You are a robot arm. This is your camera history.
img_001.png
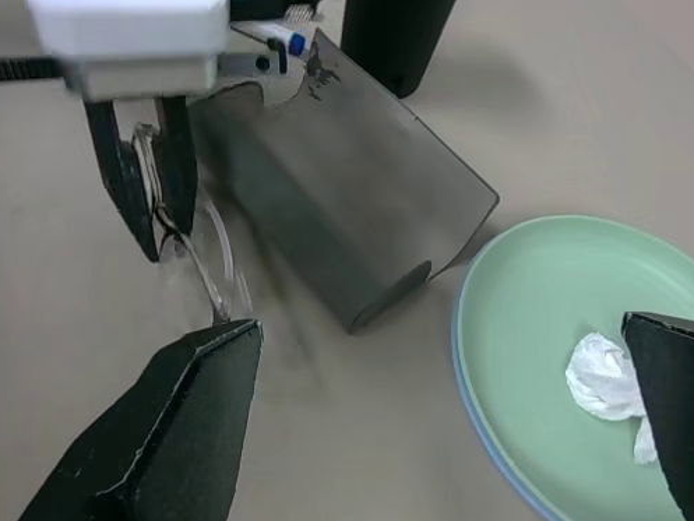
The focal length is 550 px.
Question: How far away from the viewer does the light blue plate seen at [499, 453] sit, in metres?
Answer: 0.205 m

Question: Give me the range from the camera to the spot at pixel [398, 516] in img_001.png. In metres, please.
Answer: 0.199 m

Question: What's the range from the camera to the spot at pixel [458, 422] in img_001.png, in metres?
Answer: 0.224 m

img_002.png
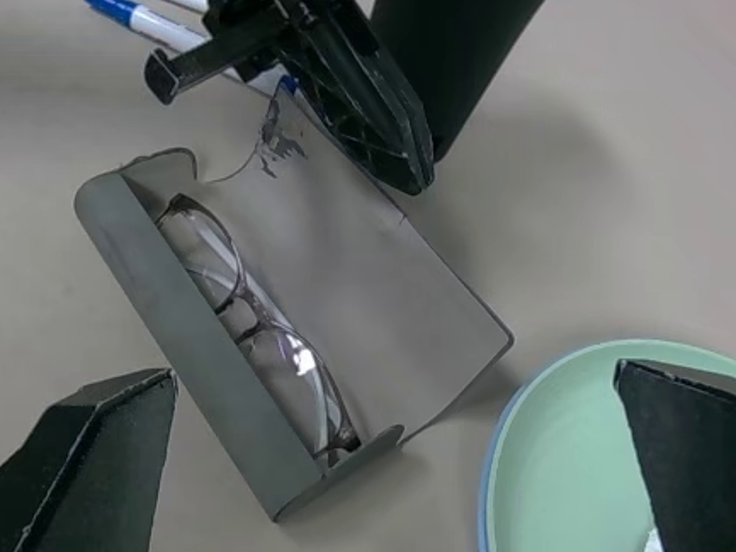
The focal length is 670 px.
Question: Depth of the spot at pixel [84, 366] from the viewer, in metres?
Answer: 0.235 m

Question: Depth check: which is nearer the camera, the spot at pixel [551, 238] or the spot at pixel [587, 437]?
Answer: the spot at pixel [587, 437]

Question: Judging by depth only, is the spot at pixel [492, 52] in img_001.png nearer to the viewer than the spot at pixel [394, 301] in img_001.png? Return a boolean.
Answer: false

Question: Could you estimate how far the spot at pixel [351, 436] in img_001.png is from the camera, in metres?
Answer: 0.213 m

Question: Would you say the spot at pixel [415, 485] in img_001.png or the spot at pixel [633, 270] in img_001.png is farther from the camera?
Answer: the spot at pixel [633, 270] in img_001.png

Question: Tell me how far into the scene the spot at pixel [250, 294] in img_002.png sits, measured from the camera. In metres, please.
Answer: 0.259 m

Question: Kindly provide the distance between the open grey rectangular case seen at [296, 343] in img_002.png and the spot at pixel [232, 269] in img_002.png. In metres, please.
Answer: 0.041 m

